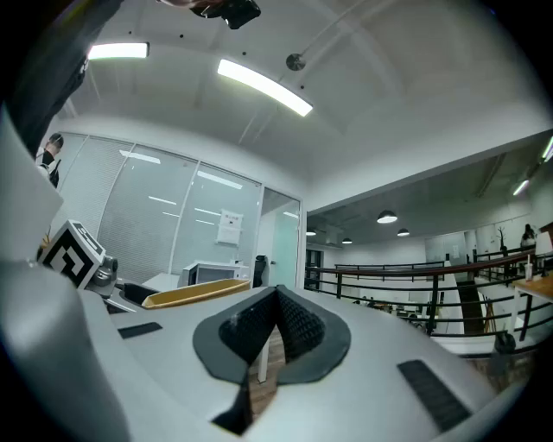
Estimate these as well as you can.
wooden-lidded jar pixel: not in the image
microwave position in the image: x=212, y=274
